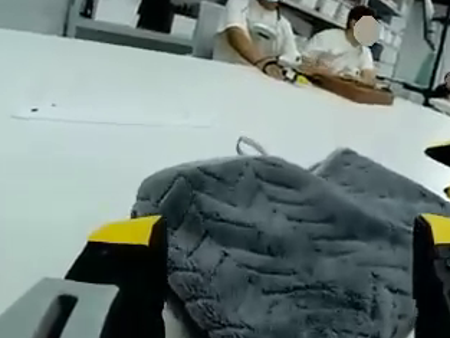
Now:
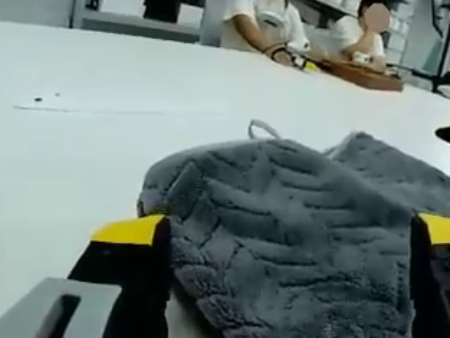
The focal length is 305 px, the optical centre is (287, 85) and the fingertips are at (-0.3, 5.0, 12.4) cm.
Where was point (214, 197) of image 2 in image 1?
[203, 210]
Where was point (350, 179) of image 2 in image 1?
[332, 194]
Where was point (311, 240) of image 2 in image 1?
[292, 251]
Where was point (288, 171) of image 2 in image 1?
[273, 187]
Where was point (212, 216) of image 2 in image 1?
[200, 227]
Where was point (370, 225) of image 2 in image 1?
[348, 238]
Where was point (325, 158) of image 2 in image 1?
[309, 174]
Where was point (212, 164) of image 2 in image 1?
[200, 179]
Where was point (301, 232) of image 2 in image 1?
[283, 243]
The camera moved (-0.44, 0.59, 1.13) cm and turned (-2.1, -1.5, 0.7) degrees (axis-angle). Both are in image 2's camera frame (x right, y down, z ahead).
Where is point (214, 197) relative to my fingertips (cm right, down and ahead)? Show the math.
Same point in image 1: (203, 210)
Lens distortion: too large to triangulate
Estimated depth ≈ 14.7 cm
Right of the camera ≈ -3.7 cm
Down from the camera ≈ 5.8 cm
From the fingertips = (right, down, depth) − fingertips = (-3.7, 5.8, 14.7) − (-0.3, 5.0, 12.4) = (-3.4, 0.8, 2.3) cm
Would closing now pinch that exact spot? no
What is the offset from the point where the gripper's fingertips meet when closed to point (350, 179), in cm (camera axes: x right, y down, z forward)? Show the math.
Same point in image 1: (332, 194)
Lens distortion: small
Corrected for the turn = (332, 194) rotated by (2.1, 1.5, -0.7) degrees = (341, 181)
Shift in x = 341 − 350 = -9 px, too small to triangulate
Estimated depth ≈ 19.3 cm
Right of the camera ≈ 4.2 cm
Down from the camera ≈ 6.2 cm
From the fingertips = (right, down, depth) − fingertips = (4.2, 6.2, 19.3) − (-0.3, 5.0, 12.4) = (4.5, 1.2, 6.9) cm
Would closing now pinch that exact spot? no
